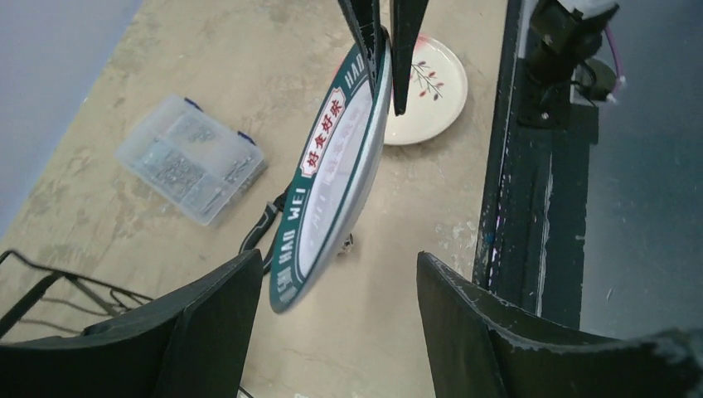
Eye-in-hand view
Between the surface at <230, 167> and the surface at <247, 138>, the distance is 2 inches.
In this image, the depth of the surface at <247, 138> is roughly 21 inches.
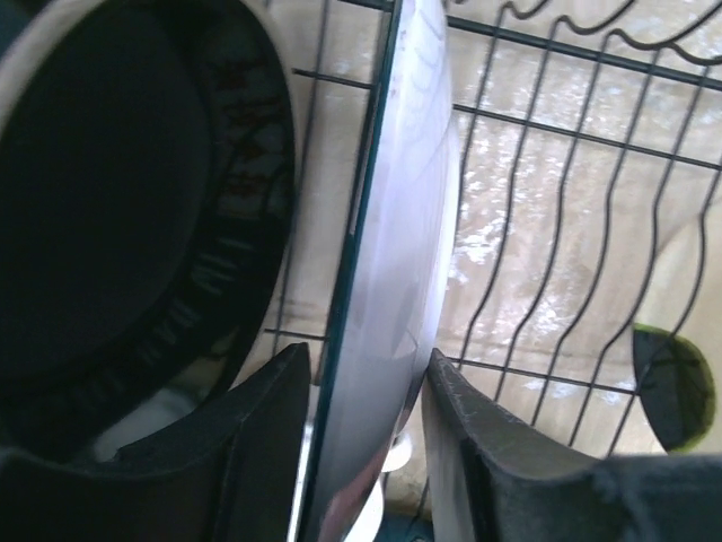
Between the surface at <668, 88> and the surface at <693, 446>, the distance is 7 inches.
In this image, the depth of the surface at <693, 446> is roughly 10 inches.
